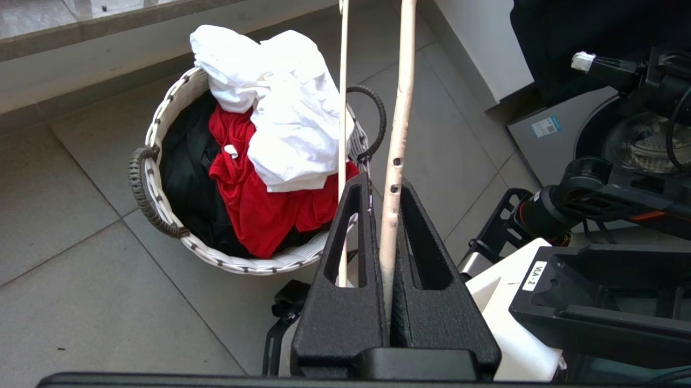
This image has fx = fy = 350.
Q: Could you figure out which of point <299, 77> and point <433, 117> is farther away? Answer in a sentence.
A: Given point <299, 77> and point <433, 117>, the farther one from the lens is point <433, 117>.
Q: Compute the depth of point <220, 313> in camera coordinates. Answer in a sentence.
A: From the viewpoint of this photo, point <220, 313> is 82.0 cm away.
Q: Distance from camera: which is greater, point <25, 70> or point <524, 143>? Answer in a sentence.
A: Between point <25, 70> and point <524, 143>, the more distant from the lens is point <524, 143>.
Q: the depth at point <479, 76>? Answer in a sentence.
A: The camera depth at point <479, 76> is 154.9 cm.
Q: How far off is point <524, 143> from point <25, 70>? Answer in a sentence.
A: From point <25, 70> to point <524, 143> it is 170.3 cm.
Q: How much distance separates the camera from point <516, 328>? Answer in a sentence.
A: In camera coordinates, point <516, 328> has a depth of 32.5 cm.
